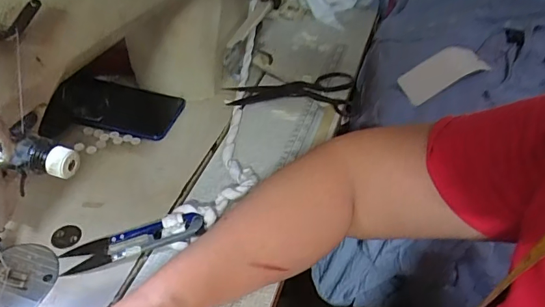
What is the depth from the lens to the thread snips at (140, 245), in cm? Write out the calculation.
Opposite edges: (60, 275), (204, 230)
Actual span across the line of sight ~ 13.0 cm
Span in the image = sqrt((204 - 60)**2 + (275 - 230)**2) = 151 px
Focal length ~ 450 px
Depth = focal length * actual span / span in the image = 450 * 13.0 / 151 = 38.7 cm
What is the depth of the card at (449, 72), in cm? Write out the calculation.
Opposite edges: (402, 91), (476, 54)
Actual span across the line of sight ~ 10.9 cm
Span in the image = sqrt((476 - 402)**2 + (91 - 54)**2) = 83 px
Depth = focal length * actual span / span in the image = 450 * 10.9 / 83 = 59.1 cm
